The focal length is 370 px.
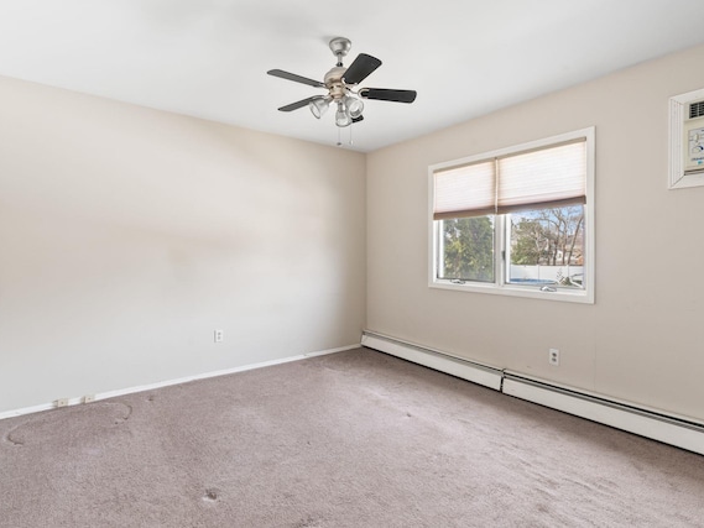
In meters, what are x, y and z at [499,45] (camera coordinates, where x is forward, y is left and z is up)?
(2.36, -0.92, 1.37)

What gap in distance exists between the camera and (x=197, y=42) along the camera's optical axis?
89.6 inches

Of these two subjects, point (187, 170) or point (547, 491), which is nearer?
point (547, 491)

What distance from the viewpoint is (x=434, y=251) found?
161 inches

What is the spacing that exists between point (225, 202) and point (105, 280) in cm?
127

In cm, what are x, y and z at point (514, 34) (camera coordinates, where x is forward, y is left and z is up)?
(224, -96, 136)

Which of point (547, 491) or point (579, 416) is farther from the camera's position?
point (579, 416)

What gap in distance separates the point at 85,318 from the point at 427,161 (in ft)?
11.7

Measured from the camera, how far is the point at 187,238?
346 cm

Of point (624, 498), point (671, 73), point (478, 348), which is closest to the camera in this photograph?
point (624, 498)

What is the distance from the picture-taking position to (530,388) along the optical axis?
311 cm

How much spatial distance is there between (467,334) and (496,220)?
114cm

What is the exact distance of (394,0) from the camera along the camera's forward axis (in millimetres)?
1927

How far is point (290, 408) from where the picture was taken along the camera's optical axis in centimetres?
292

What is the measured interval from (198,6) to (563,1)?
6.26ft

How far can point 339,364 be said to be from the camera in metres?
4.09

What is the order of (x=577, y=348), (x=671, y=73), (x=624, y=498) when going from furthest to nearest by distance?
(x=577, y=348)
(x=671, y=73)
(x=624, y=498)

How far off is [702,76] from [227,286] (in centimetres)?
394

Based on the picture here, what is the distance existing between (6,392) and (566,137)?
4650mm

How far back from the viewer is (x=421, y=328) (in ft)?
13.8

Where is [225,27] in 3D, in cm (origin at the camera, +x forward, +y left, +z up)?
(213, 73, 137)

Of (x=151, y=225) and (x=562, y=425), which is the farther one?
(x=151, y=225)

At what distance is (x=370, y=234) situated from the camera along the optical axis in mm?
4840
